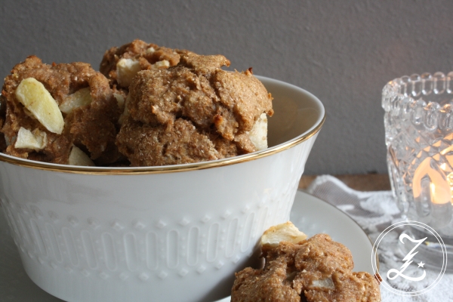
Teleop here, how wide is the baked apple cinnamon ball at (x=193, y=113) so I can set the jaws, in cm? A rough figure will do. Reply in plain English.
The baked apple cinnamon ball at (x=193, y=113) is approximately 6 cm in width.

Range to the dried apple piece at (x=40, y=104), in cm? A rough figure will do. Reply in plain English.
In camera coordinates, the dried apple piece at (x=40, y=104) has a depth of 32 cm.

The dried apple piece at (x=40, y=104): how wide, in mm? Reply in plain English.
The dried apple piece at (x=40, y=104) measures 12 mm across.

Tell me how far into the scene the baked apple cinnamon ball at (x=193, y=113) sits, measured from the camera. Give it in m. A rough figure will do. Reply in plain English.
The range from the camera to the baked apple cinnamon ball at (x=193, y=113) is 0.31 m.

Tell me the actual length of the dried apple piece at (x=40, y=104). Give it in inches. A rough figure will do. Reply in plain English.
Tip to tip, the dried apple piece at (x=40, y=104) measures about 1 in.

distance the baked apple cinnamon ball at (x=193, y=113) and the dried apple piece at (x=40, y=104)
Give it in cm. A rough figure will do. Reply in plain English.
The direct distance between the baked apple cinnamon ball at (x=193, y=113) and the dried apple piece at (x=40, y=104) works out to 7 cm.

